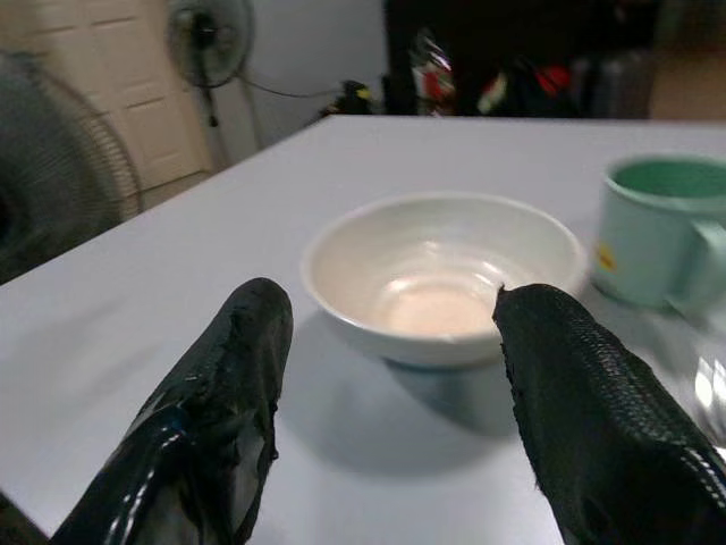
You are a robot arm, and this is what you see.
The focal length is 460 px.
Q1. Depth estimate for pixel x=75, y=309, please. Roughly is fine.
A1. 41 centimetres

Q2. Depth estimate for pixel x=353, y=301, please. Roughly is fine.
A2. 31 centimetres

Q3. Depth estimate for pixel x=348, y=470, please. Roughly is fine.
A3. 24 centimetres

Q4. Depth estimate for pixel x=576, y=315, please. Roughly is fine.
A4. 8 centimetres

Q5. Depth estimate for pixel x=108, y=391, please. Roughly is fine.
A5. 31 centimetres

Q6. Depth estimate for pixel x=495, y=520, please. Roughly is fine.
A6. 21 centimetres

